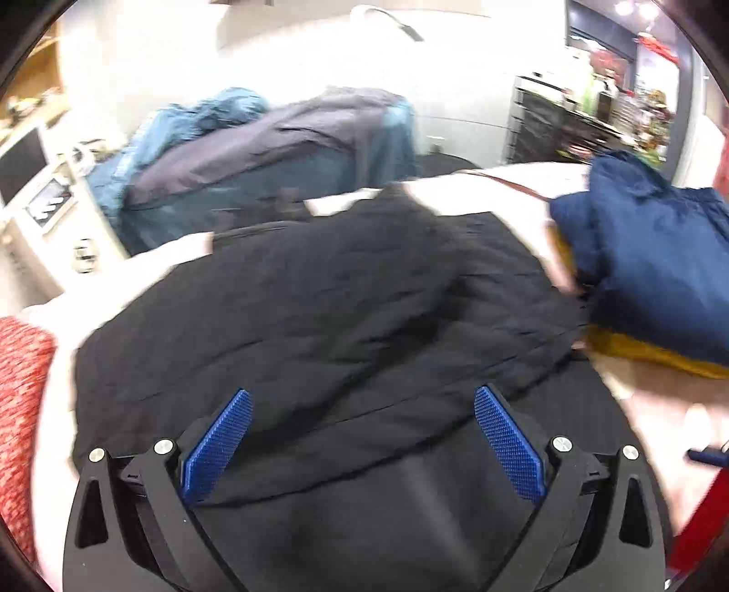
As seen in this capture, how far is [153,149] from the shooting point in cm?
102.1

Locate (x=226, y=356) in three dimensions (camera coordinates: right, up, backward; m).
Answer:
(-0.094, -0.034, -0.174)

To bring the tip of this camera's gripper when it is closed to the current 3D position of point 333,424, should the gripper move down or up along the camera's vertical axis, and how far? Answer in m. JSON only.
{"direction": "down", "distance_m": 0.045}

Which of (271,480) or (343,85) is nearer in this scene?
(271,480)

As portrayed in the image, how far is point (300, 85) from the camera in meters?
1.18

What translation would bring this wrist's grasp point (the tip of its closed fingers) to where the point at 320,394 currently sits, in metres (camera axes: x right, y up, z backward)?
(-0.028, -0.022, -0.043)

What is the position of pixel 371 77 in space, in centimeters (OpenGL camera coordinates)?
(4.0, 120.6, -110.1)

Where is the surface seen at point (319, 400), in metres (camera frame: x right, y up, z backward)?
(-0.029, -0.061, -0.173)

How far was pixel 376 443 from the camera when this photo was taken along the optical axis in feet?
0.57

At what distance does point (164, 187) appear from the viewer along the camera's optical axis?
0.92m

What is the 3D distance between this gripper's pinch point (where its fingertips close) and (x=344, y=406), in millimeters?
62

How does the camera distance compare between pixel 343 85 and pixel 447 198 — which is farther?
pixel 343 85

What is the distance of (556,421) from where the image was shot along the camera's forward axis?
18.3cm

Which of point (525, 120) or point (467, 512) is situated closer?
point (467, 512)

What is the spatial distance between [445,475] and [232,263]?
0.766 feet

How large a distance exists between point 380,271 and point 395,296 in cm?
2.0

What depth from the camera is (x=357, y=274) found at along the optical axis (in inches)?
7.41

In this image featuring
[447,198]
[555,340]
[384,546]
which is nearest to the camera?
[384,546]

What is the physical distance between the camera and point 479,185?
45.8cm

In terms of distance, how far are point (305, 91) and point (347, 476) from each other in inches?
68.12

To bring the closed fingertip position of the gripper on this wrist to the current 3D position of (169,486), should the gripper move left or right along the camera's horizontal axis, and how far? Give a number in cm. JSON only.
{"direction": "left", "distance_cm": 4.9}

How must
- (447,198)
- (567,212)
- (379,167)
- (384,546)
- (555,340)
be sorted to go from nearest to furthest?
(384,546) → (555,340) → (567,212) → (447,198) → (379,167)

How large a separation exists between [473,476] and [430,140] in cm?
159.3

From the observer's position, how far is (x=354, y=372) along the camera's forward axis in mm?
179

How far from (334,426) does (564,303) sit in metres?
0.24

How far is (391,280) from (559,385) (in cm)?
18.4

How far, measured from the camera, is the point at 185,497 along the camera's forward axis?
0.166ft
